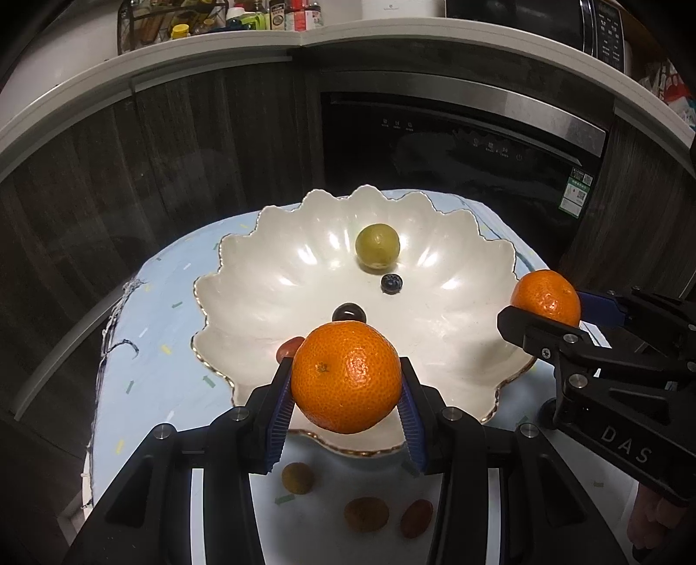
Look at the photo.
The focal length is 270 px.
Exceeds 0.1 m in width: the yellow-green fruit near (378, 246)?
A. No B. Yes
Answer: A. No
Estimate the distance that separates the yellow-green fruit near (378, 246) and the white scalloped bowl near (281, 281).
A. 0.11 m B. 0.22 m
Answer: A. 0.11 m
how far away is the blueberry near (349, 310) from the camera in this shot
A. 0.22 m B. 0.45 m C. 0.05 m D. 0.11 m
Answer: A. 0.22 m
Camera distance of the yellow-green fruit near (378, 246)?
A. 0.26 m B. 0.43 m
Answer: A. 0.26 m
